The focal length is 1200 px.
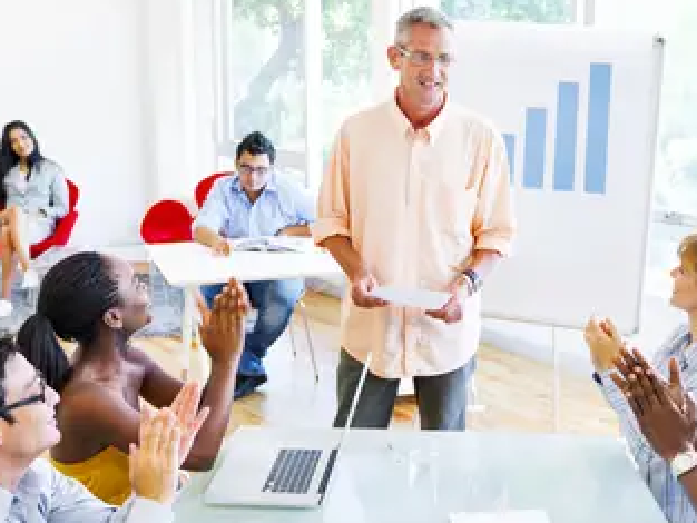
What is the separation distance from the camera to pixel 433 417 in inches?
146

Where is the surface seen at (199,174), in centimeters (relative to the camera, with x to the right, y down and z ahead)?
(-124, -72, 1007)

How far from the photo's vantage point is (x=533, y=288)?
14.5 ft

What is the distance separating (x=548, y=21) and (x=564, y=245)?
8.69 feet

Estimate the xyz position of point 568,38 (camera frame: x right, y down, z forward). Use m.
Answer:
(0.76, -0.76, 4.17)

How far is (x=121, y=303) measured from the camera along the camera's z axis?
2.75 metres

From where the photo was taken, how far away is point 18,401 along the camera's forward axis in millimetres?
2144

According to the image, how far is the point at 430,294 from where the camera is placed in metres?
3.41

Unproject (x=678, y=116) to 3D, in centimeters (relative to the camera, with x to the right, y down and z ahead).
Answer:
(166, -73, 608)

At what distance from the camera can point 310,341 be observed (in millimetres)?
6573

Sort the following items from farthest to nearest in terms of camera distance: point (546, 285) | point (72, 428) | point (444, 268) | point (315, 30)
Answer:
point (315, 30)
point (546, 285)
point (444, 268)
point (72, 428)

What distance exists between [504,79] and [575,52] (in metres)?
0.27

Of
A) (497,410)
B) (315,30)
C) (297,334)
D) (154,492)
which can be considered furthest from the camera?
(315,30)

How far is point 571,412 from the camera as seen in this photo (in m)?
5.67

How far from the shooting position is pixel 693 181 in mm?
6004

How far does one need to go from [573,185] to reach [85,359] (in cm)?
207

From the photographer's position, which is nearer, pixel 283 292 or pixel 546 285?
pixel 546 285

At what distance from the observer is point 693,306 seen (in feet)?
10.1

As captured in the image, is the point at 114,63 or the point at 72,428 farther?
the point at 114,63

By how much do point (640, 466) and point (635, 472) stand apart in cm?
29

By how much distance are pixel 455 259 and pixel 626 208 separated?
0.80 m

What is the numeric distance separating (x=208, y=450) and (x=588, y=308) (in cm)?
189

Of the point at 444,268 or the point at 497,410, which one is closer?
the point at 444,268
